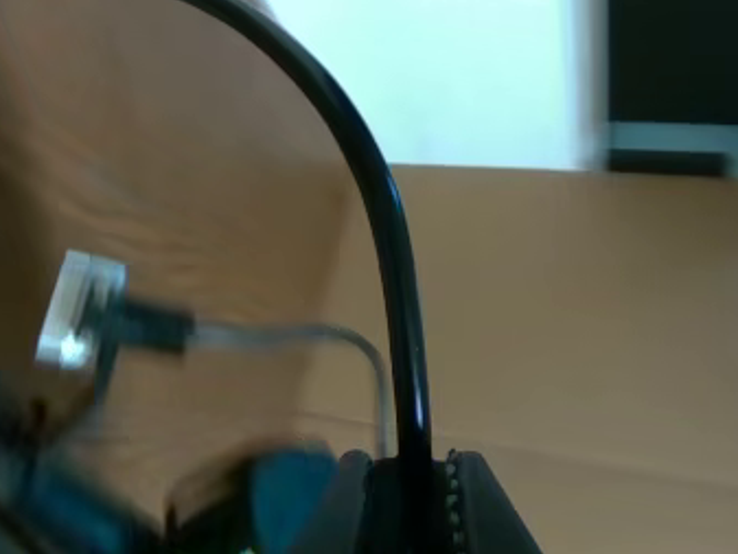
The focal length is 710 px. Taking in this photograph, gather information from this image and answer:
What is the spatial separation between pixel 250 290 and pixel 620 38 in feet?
1.930

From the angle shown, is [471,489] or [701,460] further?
[701,460]

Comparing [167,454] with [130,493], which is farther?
[167,454]

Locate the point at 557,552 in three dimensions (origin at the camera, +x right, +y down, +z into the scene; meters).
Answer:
(0.233, 0.340, 0.880)

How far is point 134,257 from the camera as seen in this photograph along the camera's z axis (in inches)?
26.51

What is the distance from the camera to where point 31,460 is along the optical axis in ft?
0.874

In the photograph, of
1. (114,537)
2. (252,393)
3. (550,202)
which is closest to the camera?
(114,537)

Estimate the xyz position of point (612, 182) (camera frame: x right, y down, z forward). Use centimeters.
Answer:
(36.0, -14.0, 102.7)

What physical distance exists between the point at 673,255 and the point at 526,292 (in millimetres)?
209

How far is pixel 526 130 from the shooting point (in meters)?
0.968

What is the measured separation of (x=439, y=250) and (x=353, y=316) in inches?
6.40

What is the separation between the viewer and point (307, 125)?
0.961m

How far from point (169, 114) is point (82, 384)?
10.28 inches

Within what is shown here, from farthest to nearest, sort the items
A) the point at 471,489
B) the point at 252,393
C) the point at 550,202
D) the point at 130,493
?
the point at 550,202 > the point at 252,393 > the point at 130,493 > the point at 471,489

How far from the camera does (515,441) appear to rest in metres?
0.944

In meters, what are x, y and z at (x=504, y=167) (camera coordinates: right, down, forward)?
(0.211, -0.170, 1.084)

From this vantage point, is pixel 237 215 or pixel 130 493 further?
pixel 237 215

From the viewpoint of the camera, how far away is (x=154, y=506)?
75.7 cm

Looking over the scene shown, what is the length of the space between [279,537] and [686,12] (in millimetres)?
900

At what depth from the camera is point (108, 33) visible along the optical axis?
1.971 feet

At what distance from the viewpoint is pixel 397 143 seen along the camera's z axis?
1084 millimetres

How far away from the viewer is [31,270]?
565 mm

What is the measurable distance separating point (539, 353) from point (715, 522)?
29.3 centimetres
